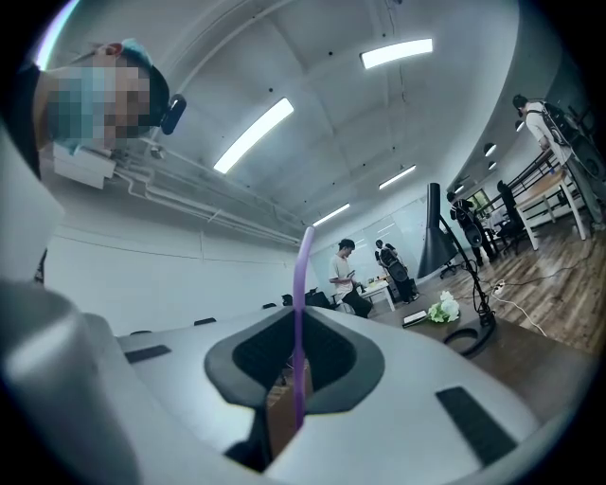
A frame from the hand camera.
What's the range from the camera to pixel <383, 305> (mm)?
3370

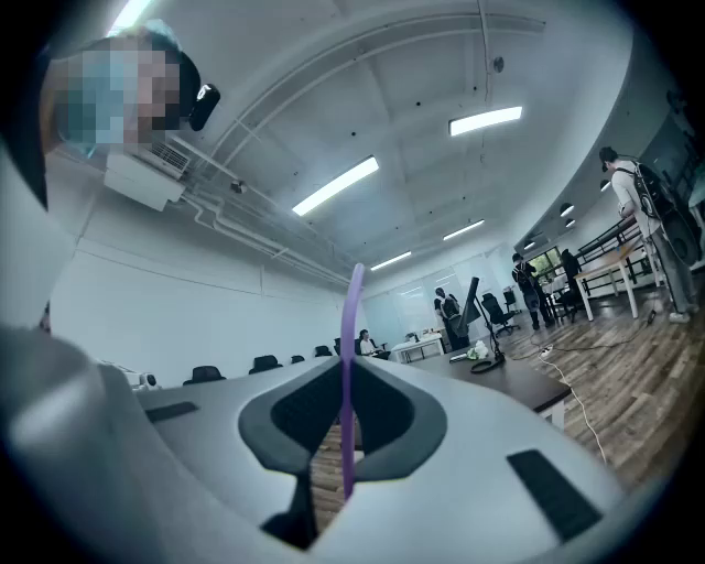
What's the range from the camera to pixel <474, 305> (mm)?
845

